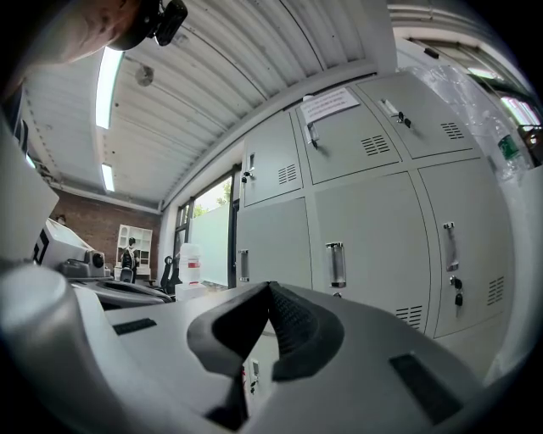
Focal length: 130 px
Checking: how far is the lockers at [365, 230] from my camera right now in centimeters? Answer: about 26.0 cm
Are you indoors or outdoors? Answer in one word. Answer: Indoors
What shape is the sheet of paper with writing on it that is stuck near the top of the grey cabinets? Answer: The sheet of paper is rectangular.
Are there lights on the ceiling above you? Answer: Yes, there are lit strip lights on the ceiling.
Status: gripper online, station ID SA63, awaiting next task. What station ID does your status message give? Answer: Station ID SA63
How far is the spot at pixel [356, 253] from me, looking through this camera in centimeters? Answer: about 26.0 cm
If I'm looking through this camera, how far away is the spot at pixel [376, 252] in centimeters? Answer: about 23.5 cm
